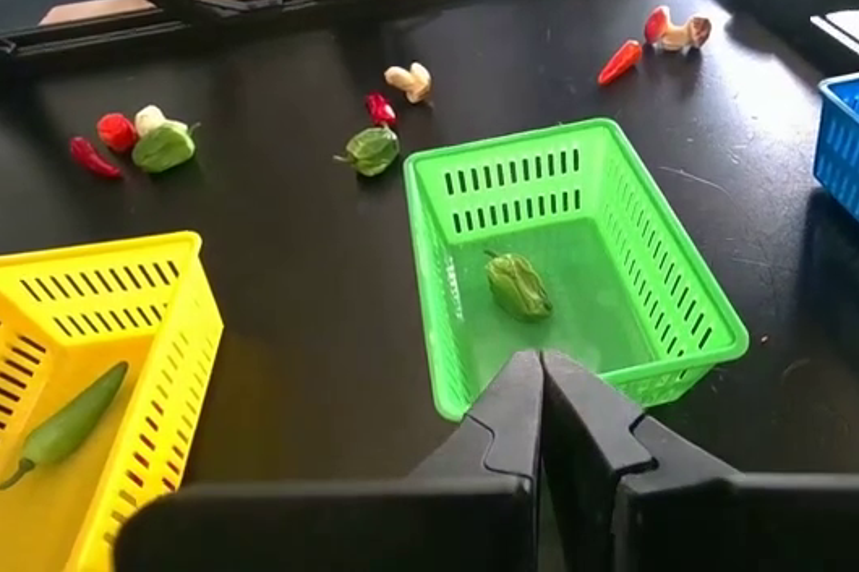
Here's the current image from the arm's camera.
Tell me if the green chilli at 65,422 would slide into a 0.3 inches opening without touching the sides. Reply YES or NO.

NO

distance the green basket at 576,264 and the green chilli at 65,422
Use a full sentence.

The segment joining the green basket at 576,264 and the green chilli at 65,422 has a length of 10.1 inches.

